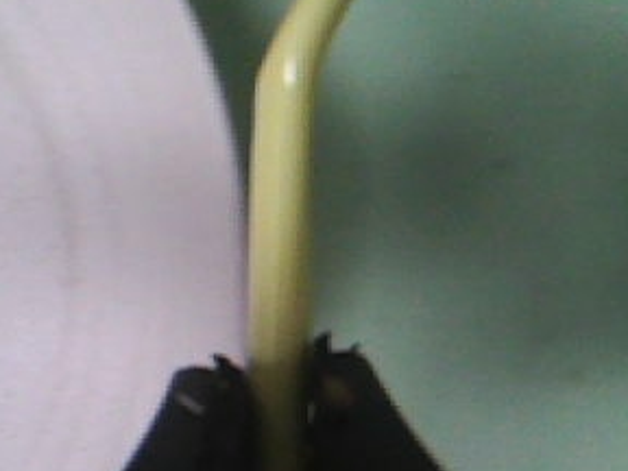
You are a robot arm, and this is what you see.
* **front-most of the tray located at (544,92), the fork located at (308,92):** fork
* **depth of the point at (454,51) (centimeters):** 19.1
* **Euclidean the point at (297,127)–the tray located at (544,92) (centimeters):** 8.8
